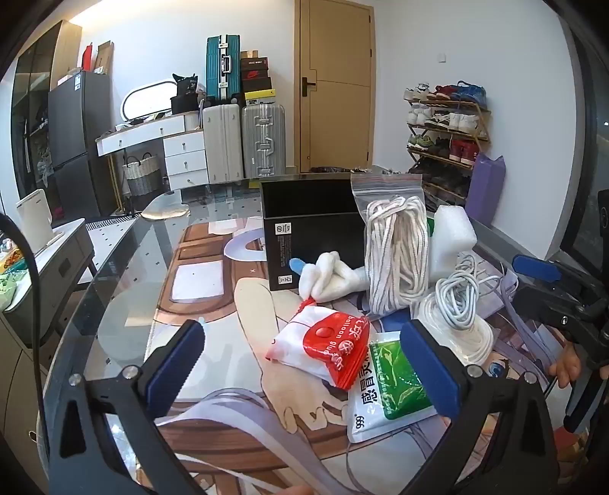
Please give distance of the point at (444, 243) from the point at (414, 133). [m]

1.95

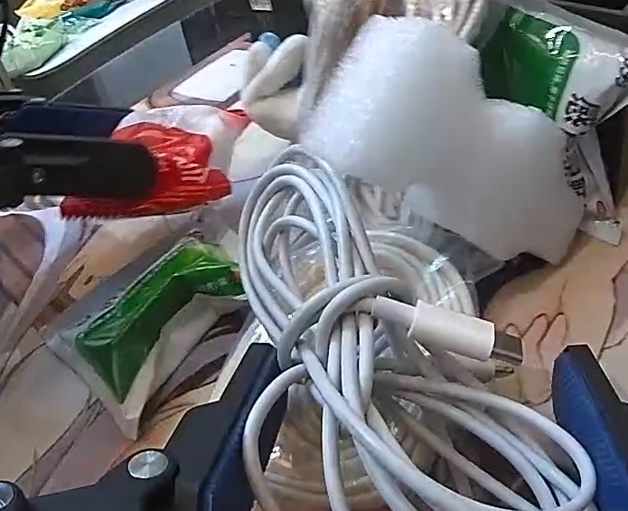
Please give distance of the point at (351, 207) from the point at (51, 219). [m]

0.20

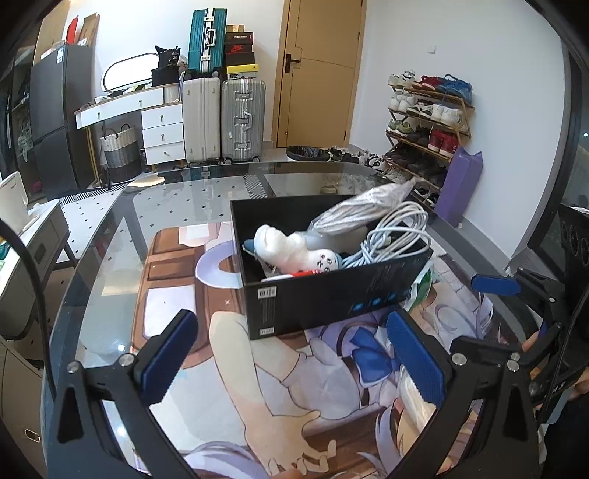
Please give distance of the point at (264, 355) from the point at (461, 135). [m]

1.69

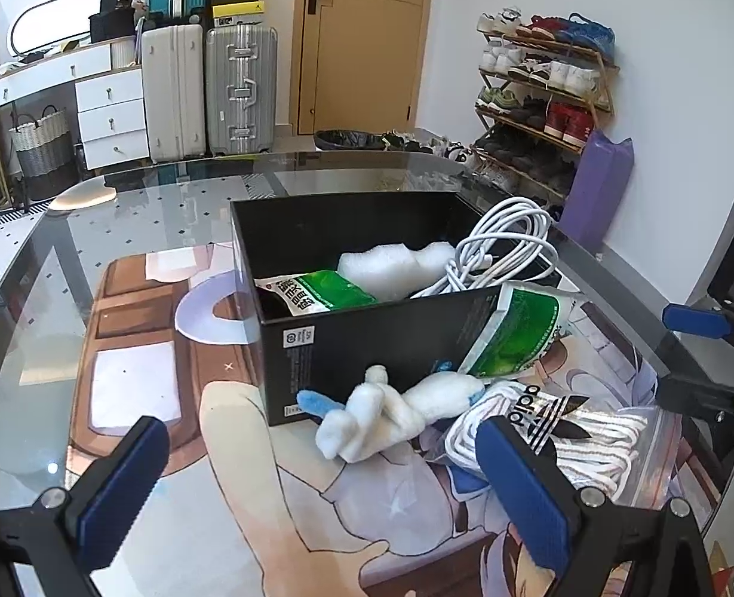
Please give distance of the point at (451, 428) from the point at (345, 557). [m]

0.08

